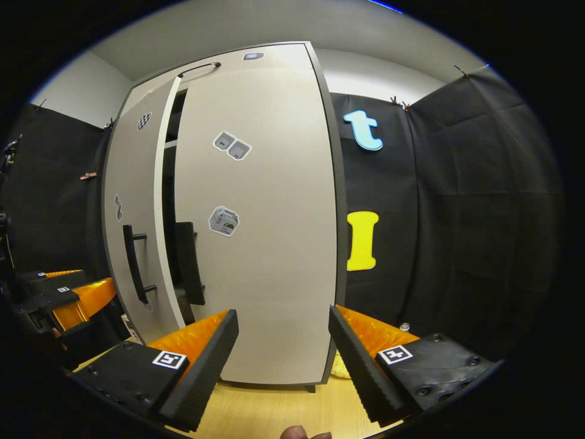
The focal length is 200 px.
pixel (202, 221) depth (from camera) = 11.6 inches
pixel (251, 261) distance to camera = 11.7 inches
pixel (276, 80) z distance from camera = 11.0 inches
spatial distance pixel (273, 183) to pixel (261, 186) = 0.7 inches
pixel (271, 282) → pixel (202, 221) length = 6.3 inches
